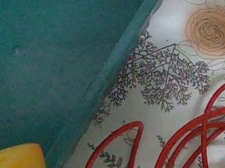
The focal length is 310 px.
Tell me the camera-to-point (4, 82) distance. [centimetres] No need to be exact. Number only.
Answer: 22
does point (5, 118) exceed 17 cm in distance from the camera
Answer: yep
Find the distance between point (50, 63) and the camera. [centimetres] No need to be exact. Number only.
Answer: 22
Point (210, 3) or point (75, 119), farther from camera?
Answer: point (210, 3)
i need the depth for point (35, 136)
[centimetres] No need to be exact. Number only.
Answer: 20
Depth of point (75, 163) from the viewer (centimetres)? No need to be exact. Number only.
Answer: 20
